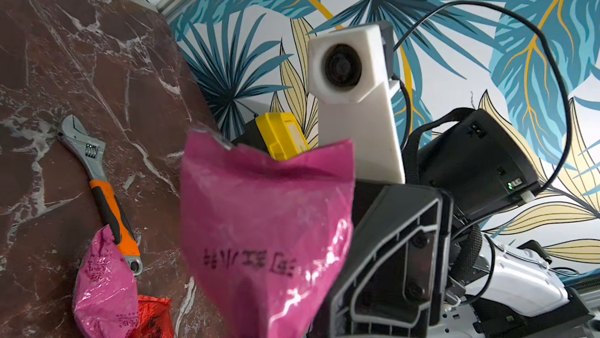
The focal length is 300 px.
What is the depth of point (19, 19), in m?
0.37
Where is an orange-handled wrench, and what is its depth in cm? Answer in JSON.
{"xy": [89, 147], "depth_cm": 37.2}
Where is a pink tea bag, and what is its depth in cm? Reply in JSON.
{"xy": [106, 288], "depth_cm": 29.3}
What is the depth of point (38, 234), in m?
0.29
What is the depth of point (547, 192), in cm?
64.4
